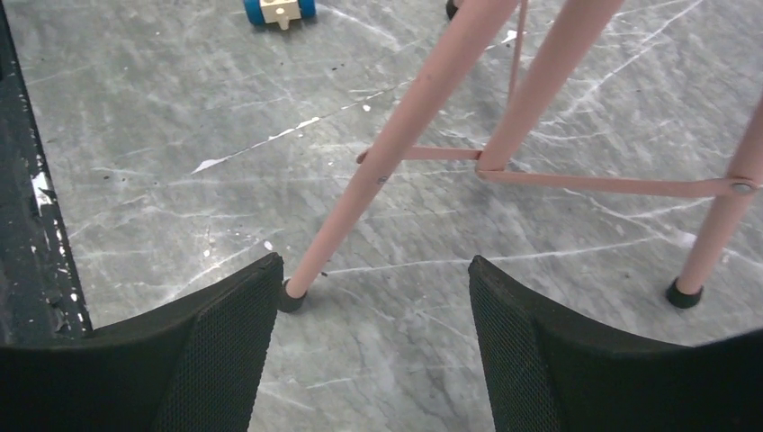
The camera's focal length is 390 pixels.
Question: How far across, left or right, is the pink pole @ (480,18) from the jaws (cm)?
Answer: right 3.2

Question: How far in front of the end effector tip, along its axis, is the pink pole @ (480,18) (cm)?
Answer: 3.4

